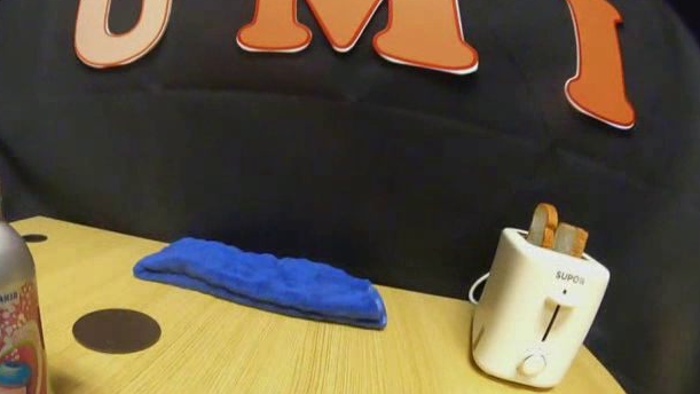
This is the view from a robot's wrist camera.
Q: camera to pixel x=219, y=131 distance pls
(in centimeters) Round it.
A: 56
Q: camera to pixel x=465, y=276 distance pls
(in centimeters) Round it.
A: 57
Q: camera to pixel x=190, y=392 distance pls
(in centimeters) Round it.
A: 24
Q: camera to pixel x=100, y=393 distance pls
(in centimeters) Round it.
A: 20
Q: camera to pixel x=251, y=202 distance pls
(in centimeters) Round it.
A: 58
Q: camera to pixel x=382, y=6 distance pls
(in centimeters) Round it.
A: 49
